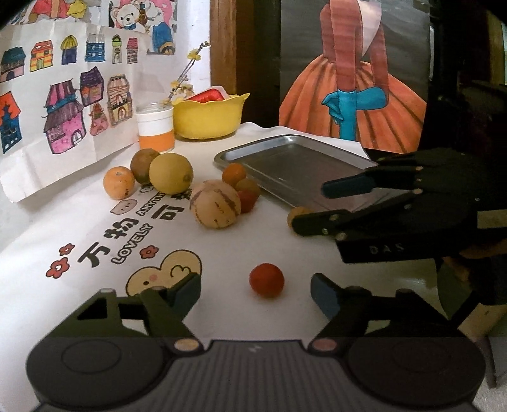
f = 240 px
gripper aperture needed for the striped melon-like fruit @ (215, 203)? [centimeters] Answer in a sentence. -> A grasp on the striped melon-like fruit @ (215, 203) requires a jaw opening of about 4.9 centimetres.
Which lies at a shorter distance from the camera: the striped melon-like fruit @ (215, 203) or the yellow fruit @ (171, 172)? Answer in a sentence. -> Between the striped melon-like fruit @ (215, 203) and the yellow fruit @ (171, 172), the one closer to the camera is the striped melon-like fruit.
